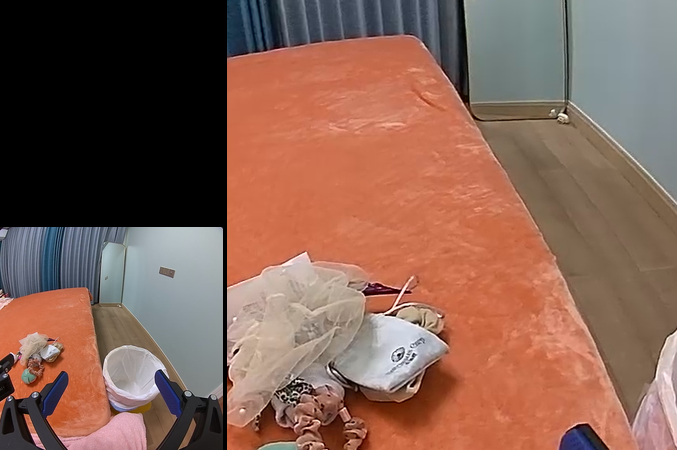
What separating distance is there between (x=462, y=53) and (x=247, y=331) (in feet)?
6.543

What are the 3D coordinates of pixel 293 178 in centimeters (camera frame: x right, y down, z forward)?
(-24.5, -7.6, 72.9)

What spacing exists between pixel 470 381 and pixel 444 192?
1.100 feet

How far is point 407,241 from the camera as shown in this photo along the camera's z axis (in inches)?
23.25

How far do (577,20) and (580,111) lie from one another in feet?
1.396

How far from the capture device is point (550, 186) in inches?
67.66

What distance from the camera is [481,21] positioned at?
2084 millimetres

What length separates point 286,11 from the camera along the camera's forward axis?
6.080 feet

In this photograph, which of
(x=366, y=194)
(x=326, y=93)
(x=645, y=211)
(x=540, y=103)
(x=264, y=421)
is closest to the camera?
(x=264, y=421)

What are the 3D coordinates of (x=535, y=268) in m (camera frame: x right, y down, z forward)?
(0.097, 0.048, 0.556)

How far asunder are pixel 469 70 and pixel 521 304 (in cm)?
185.7

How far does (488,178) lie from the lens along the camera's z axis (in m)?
0.733

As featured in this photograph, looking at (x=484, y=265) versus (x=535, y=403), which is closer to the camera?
(x=535, y=403)

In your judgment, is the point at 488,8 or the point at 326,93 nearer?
the point at 326,93

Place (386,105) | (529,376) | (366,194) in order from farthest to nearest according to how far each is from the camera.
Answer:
(386,105) > (366,194) > (529,376)

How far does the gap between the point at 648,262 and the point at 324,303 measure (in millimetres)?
1216

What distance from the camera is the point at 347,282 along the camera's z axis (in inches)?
16.07

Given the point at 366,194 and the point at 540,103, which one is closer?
the point at 366,194

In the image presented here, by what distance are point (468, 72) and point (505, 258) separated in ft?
5.840

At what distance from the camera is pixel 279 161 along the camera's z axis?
30.78 inches

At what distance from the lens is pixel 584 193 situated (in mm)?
1691

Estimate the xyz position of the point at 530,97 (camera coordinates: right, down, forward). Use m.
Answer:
(0.397, -0.623, 2.311)

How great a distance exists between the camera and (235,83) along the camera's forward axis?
121.2 cm
